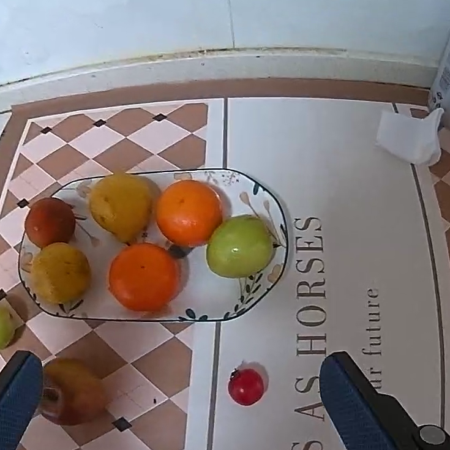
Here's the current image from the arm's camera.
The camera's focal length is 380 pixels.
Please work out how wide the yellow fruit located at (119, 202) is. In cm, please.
It measures about 6.5 centimetres.
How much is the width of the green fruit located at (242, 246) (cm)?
5.9 centimetres wide.
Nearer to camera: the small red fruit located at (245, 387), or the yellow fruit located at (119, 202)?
Pretty sure it's the small red fruit.
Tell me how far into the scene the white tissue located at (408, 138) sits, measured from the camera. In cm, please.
I'd say 38.5 centimetres.
